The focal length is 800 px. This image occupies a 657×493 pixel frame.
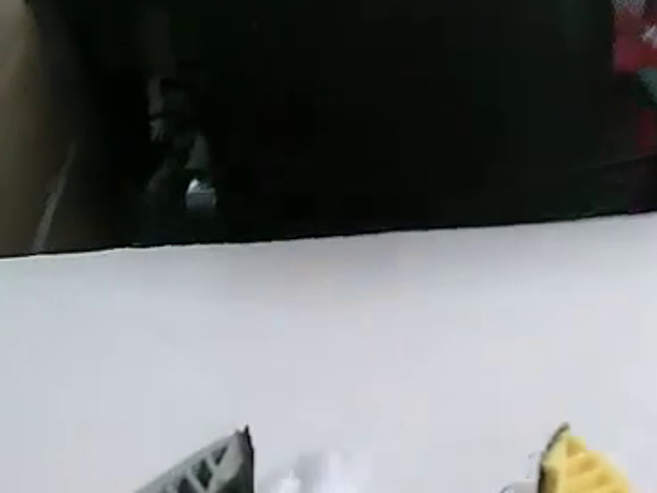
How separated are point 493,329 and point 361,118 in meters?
0.246

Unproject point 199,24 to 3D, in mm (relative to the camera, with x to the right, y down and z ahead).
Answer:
(-91, -157, 576)

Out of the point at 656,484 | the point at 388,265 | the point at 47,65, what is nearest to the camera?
the point at 656,484

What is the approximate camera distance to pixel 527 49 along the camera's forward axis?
0.584 metres

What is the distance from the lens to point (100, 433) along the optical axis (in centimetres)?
40.0

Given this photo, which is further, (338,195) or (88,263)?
(338,195)

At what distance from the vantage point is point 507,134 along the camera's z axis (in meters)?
0.644

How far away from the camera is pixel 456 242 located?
0.506 metres

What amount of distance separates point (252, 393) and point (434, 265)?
0.143 meters

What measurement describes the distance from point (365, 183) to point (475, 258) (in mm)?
209

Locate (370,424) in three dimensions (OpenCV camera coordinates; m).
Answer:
(0.021, 0.088, 0.397)

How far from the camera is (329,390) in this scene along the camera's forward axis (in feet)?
1.362

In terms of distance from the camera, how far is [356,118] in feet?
2.080

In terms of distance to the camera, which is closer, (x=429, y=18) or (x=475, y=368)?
(x=475, y=368)

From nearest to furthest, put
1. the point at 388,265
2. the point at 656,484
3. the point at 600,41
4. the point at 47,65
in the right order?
the point at 656,484
the point at 388,265
the point at 600,41
the point at 47,65

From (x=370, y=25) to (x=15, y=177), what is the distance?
3.011 feet

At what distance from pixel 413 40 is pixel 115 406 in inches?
12.87

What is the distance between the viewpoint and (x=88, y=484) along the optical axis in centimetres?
37.7

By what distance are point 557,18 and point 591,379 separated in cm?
27.1

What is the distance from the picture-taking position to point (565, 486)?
10.3 cm

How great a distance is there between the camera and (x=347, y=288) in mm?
475

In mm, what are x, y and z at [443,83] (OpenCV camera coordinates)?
(85, -121, 605)
